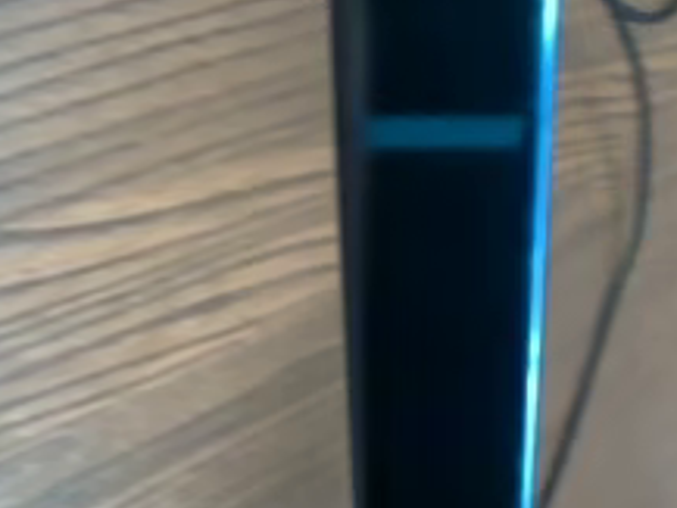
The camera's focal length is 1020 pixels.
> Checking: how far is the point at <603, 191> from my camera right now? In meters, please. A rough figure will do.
0.47 m.
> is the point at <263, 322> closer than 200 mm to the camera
No.
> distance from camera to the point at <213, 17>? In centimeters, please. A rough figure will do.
29 cm.
